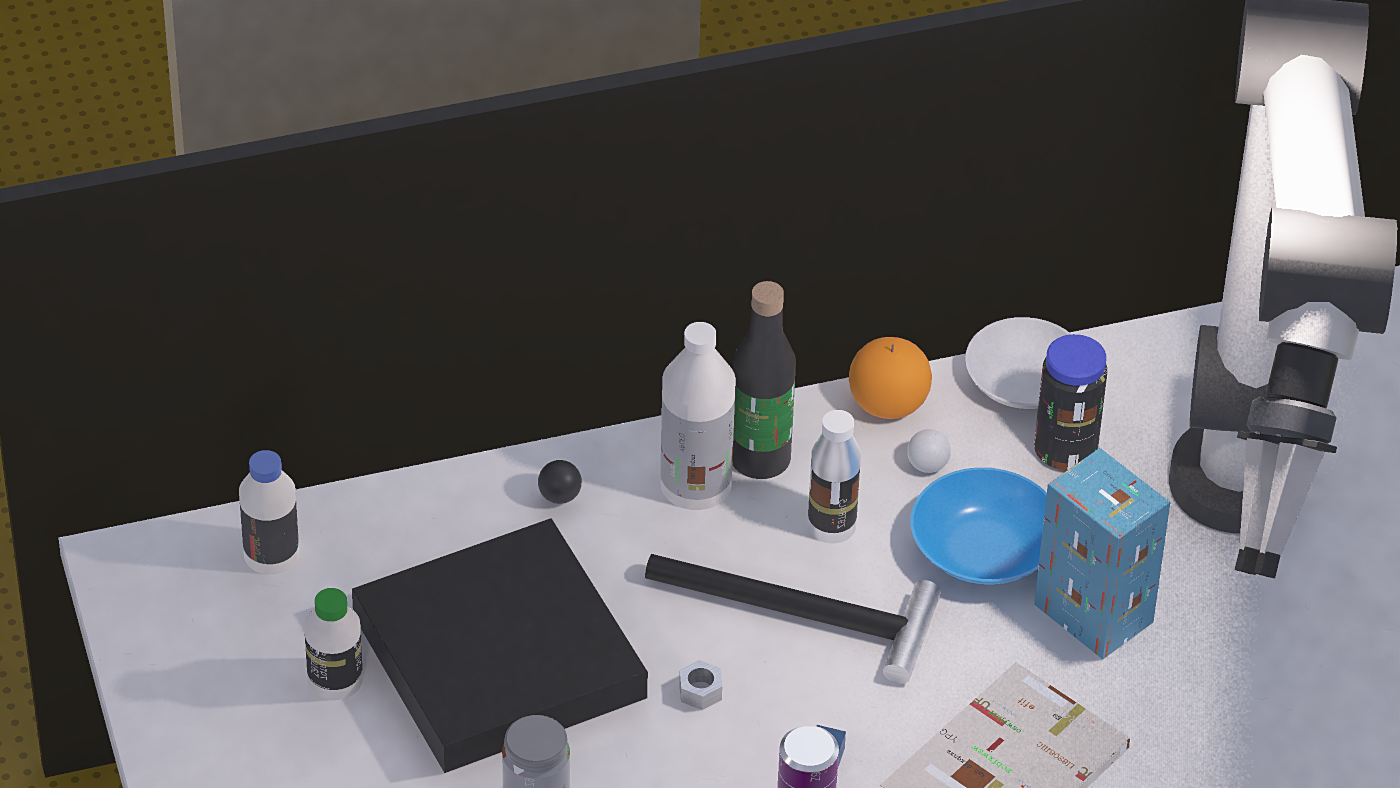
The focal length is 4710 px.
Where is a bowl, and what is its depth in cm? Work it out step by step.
Pixel: (981, 524)
Edge pixels: (911, 517), (1041, 532)
Size in the image = sqrt((1041 - 911)**2 + (532 - 517)**2) = 131 px
Actual size ~ 12.7 cm
Distance from the camera = focal length * actual size / size in the image = 4710 * 12.7 / 131 = 456.6 cm
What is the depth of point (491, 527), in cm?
455.1
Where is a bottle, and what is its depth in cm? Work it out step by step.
Pixel: (697, 423)
Edge pixels: (662, 415), (733, 416)
Size in the image = sqrt((733 - 662)**2 + (416 - 415)**2) = 71 px
Actual size ~ 6.8 cm
Distance from the camera = focal length * actual size / size in the image = 4710 * 6.8 / 71 = 451.1 cm
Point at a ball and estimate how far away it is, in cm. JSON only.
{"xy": [559, 481], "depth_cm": 454.3}
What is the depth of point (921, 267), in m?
5.144
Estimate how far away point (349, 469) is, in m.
5.111
